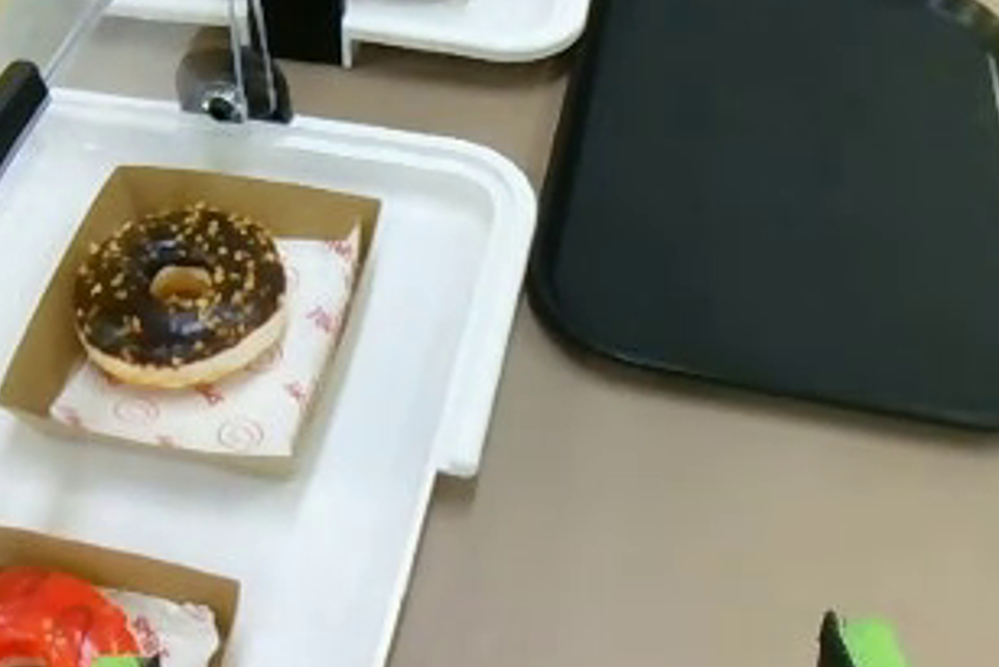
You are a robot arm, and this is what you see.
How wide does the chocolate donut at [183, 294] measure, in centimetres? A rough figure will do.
9

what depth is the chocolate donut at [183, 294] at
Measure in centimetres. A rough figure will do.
49

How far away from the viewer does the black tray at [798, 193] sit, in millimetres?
580

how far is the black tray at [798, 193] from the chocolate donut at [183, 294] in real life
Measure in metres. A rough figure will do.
0.31

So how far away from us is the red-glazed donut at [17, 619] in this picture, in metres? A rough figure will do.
0.40

